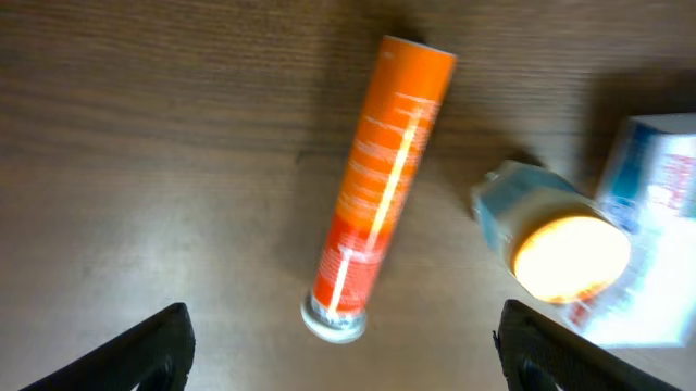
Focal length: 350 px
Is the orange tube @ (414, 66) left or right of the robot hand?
right
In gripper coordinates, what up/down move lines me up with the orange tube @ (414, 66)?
up 2.3 in
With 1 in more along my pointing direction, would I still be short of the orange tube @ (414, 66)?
yes
